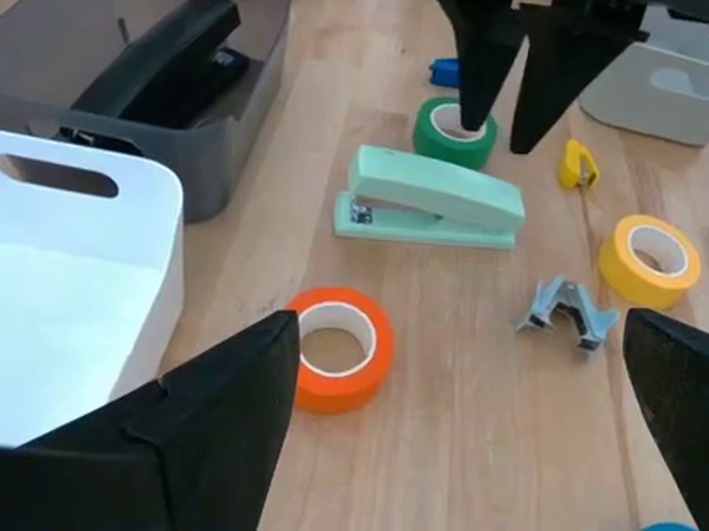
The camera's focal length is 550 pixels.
Within 0.03 m, is the end effector aimed at the mint-green stapler at <430, 202>?
No.
Is the yellow tape at <654, 254> on the gripper's right or left side? Answer in a sentence.
In this image, the yellow tape at <654, 254> sits on the gripper's right.
So is the grey-blue stapler remover at <572, 312> left of the fingers, or right of them? Answer in a sentence.
To center on the grey-blue stapler remover at <572, 312>, the arm must translate right.
